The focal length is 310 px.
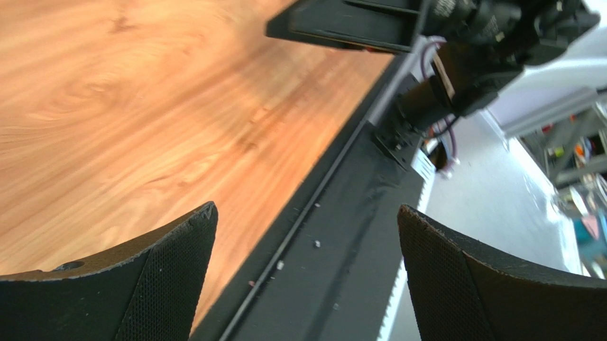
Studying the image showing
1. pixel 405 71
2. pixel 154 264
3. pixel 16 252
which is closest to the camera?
pixel 154 264

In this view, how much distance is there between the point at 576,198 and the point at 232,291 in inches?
30.69

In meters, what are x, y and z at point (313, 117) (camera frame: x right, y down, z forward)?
(0.006, -0.063, 0.346)

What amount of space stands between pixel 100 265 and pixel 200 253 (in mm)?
54

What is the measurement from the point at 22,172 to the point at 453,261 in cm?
23.1

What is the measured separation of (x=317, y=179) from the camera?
0.315m

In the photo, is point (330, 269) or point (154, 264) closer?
point (154, 264)

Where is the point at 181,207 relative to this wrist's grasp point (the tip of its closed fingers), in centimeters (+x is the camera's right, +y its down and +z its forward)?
(-9.2, 0.6, 7.6)

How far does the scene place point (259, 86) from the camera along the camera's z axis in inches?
12.48

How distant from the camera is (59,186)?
187 millimetres

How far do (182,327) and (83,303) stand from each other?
5.6 centimetres

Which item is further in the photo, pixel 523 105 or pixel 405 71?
pixel 523 105

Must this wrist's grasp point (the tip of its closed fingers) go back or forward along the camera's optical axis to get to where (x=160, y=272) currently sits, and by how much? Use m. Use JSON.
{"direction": "back", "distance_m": 0.057}

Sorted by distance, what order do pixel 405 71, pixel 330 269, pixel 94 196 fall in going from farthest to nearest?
1. pixel 405 71
2. pixel 330 269
3. pixel 94 196

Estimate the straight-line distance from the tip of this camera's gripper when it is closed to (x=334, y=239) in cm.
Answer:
15.3

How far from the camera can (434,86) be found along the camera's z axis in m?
0.390

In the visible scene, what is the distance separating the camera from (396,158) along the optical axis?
0.395 metres

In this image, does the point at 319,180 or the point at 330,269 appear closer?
the point at 330,269

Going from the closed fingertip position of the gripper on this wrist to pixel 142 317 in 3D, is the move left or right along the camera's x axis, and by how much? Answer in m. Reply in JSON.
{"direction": "left", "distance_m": 0.044}

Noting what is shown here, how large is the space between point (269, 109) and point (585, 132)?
3.178m

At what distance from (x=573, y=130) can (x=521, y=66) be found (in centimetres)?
302.9

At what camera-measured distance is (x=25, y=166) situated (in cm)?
18.2

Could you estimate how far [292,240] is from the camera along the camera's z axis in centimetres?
27.0

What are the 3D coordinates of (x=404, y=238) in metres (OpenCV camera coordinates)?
(0.043, 0.029, 0.136)

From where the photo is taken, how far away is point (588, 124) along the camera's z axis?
8.033ft

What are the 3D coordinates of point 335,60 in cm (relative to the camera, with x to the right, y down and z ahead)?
(3.8, -15.3, 41.7)

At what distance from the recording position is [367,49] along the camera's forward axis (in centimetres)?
24.2
